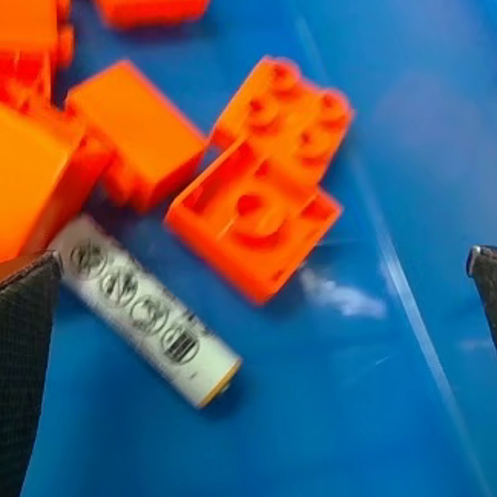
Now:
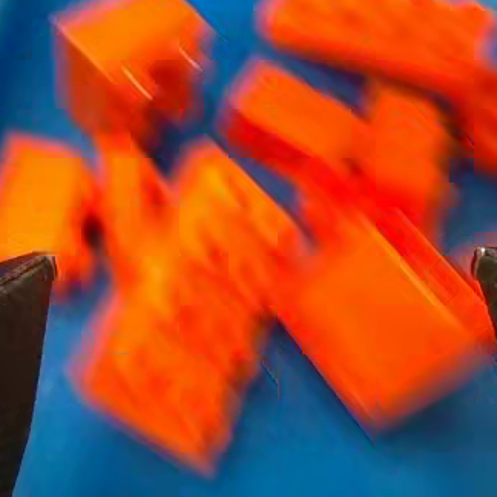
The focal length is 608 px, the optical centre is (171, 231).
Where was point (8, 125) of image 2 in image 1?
out of view
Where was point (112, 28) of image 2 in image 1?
out of view
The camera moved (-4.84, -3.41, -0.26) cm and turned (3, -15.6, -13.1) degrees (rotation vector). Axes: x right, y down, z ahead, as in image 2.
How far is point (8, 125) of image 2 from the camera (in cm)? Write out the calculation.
In image 1: out of view, so can't triangulate
Depth ≈ 16.3 cm
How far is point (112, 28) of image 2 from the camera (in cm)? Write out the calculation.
In image 1: out of view, so can't triangulate
Depth ≈ 14.8 cm
